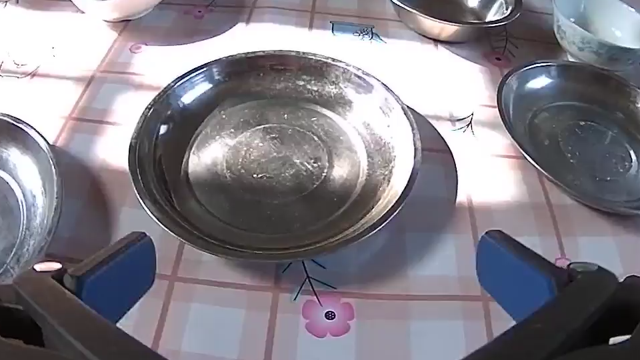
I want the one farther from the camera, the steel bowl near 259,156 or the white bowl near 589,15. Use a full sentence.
Between the steel bowl near 259,156 and the white bowl near 589,15, the more distant from the lens is the white bowl.
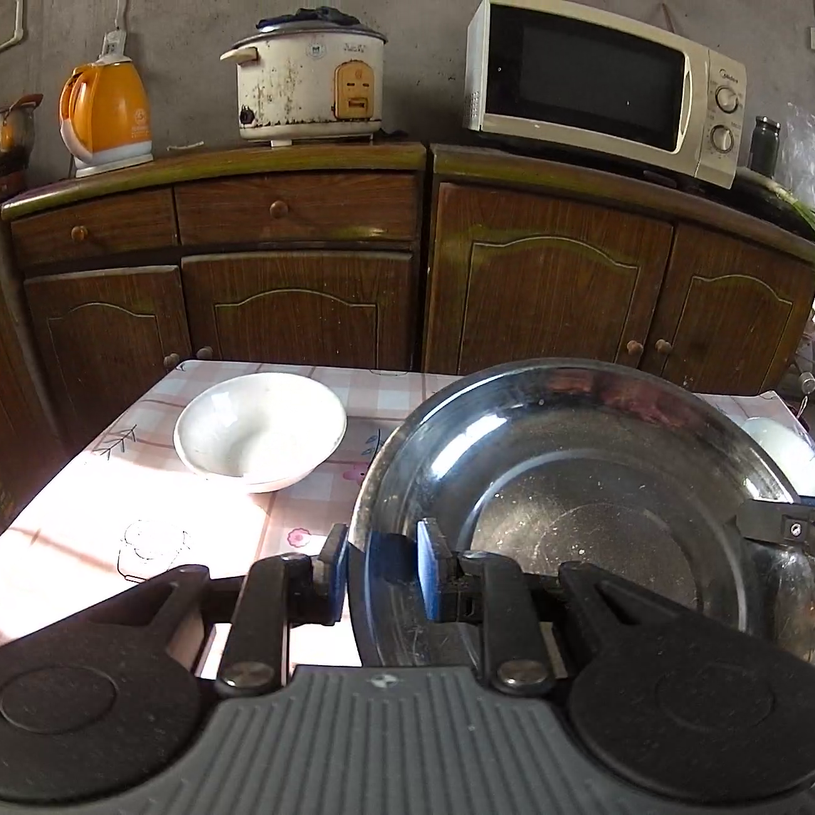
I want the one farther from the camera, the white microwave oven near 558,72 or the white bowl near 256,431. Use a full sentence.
Between the white microwave oven near 558,72 and the white bowl near 256,431, the more distant from the lens is the white microwave oven.
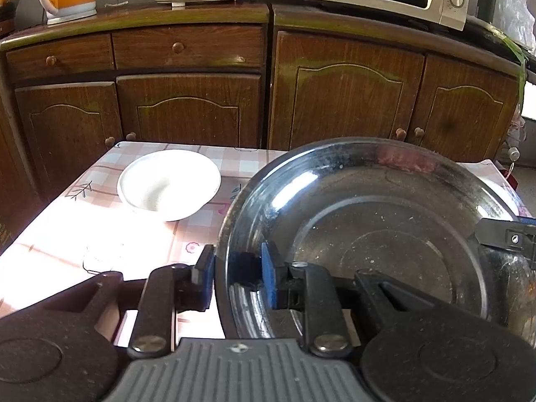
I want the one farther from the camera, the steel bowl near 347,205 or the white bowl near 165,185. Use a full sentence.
Between the steel bowl near 347,205 and the white bowl near 165,185, the more distant from the lens is the white bowl.
